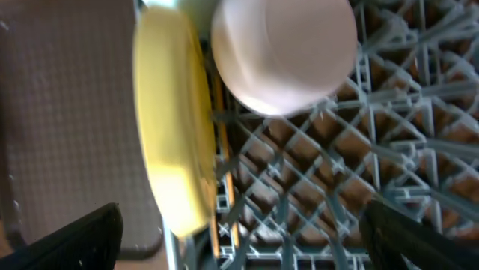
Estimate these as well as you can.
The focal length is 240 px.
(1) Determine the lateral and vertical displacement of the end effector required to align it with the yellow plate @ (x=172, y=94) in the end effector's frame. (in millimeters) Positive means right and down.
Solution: [-36, -35]
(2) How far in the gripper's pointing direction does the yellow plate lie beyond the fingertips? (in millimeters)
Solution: 60
